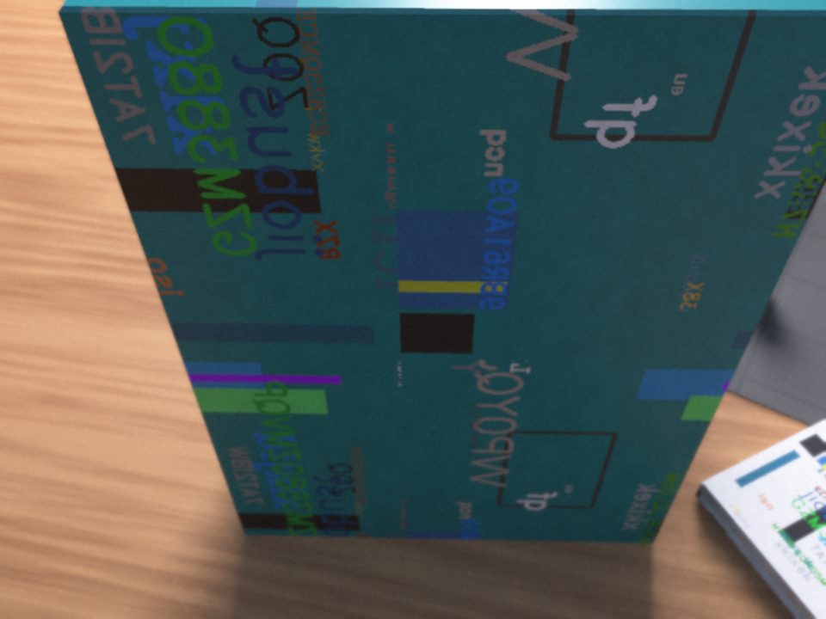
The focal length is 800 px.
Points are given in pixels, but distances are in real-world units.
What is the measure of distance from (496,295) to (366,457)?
0.087 meters

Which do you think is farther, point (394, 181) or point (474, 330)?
point (474, 330)

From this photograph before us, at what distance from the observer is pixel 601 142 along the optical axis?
166mm

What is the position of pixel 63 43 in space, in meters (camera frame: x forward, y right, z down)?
(0.549, -0.240, -0.183)

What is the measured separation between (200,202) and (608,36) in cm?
9.4

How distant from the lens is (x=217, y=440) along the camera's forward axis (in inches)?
10.03

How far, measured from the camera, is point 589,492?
0.895ft

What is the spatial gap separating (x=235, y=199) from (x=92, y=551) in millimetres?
186

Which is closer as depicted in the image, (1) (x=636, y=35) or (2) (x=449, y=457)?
(1) (x=636, y=35)

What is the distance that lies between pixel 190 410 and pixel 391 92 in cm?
22.4

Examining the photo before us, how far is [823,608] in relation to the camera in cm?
27.2

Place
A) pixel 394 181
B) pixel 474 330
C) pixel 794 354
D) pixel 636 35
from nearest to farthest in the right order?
pixel 636 35 → pixel 394 181 → pixel 474 330 → pixel 794 354

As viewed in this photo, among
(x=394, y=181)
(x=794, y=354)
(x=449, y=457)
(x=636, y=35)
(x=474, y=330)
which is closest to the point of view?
(x=636, y=35)

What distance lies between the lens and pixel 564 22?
0.147m

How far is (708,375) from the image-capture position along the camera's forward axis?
223 millimetres

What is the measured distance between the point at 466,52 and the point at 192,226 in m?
0.077

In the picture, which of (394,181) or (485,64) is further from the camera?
(394,181)

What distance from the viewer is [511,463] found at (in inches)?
10.26

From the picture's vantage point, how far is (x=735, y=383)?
350 mm

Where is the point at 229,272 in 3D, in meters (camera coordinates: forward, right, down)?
(0.198, -0.045, -0.009)

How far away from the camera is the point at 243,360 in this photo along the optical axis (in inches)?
8.81

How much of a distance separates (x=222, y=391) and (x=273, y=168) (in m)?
0.086

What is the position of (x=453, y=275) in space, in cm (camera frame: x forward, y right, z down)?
(19.6, 1.0, -0.8)
